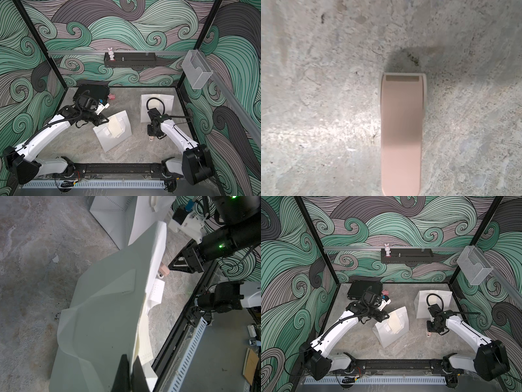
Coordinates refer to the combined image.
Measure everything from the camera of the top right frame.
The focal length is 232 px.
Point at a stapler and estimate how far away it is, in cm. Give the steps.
Position in the image: (401, 138)
Endpoints: (380, 138), (422, 139)
Size in pixels = sqrt((422 - 380)**2 + (139 - 138)**2) = 42 px
Real size ~ 2.2 cm
Distance = focal length * real size / size in pixels = 232 * 2.2 / 42 = 12.2 cm
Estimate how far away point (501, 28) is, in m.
0.141
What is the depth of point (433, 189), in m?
0.177
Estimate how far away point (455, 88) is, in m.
0.153
